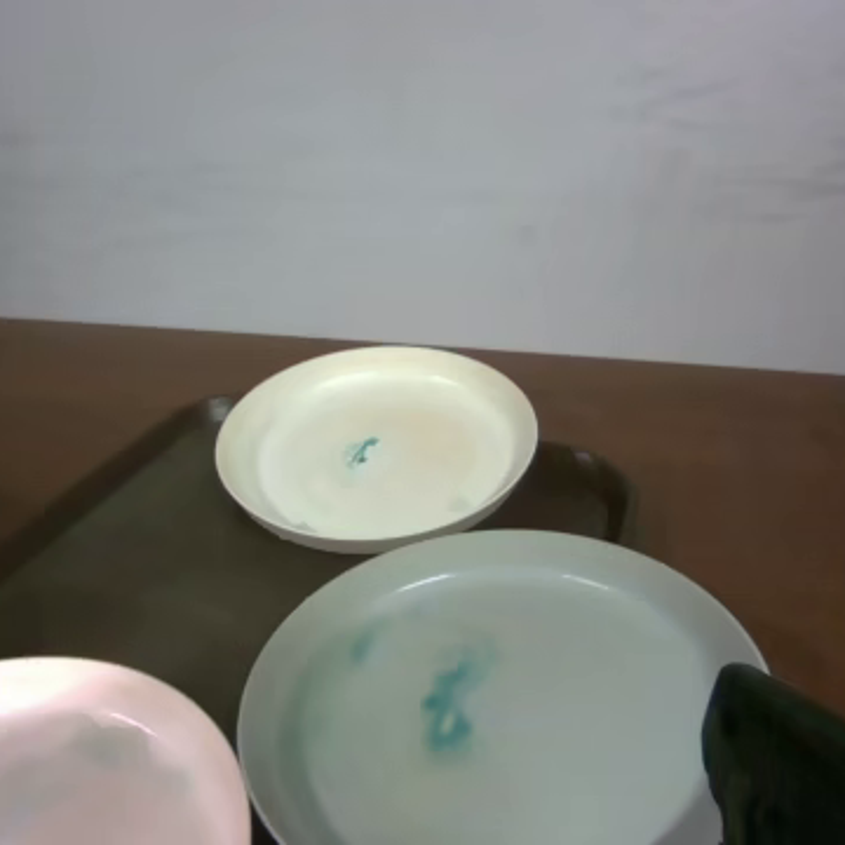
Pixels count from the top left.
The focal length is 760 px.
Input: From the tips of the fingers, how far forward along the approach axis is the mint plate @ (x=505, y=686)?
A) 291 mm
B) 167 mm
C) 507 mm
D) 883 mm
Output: B
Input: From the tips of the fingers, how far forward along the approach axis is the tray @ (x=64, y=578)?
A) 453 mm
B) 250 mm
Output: B
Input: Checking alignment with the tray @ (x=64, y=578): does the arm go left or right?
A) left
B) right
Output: A
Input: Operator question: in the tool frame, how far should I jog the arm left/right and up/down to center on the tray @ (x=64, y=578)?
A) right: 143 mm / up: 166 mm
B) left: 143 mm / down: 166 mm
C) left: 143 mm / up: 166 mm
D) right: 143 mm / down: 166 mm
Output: B
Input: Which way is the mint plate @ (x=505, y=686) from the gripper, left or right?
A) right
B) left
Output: A
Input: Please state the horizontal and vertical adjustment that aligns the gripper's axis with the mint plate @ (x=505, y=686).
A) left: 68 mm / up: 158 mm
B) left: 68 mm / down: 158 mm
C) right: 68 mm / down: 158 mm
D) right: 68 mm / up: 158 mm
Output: C
